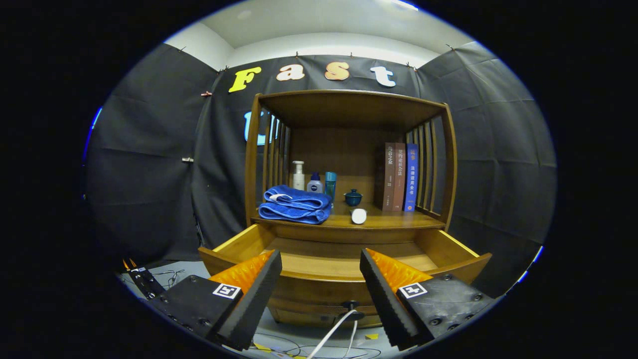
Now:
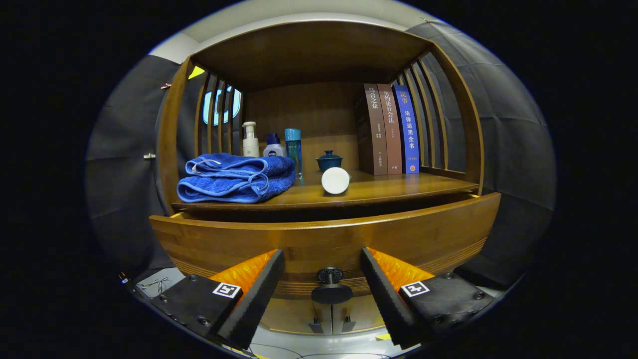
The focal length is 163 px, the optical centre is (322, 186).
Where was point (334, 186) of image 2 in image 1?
[358, 219]
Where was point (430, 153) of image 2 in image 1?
[424, 197]
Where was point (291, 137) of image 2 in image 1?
[330, 178]
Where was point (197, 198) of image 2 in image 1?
[274, 217]
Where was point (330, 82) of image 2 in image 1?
[360, 130]
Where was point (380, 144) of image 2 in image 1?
[389, 190]
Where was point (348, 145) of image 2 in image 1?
[367, 184]
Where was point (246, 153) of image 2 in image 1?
[295, 185]
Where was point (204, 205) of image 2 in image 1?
[280, 222]
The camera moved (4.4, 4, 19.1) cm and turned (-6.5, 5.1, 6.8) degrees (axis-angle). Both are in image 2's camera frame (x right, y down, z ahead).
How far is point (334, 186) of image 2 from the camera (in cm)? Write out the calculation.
In image 1: (358, 219)
Lens distortion: too large to triangulate
Depth by eye ≈ 20.8 cm
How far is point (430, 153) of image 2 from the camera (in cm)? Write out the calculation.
In image 1: (424, 197)
Lens distortion: too large to triangulate
Depth by eye ≈ 32.3 cm
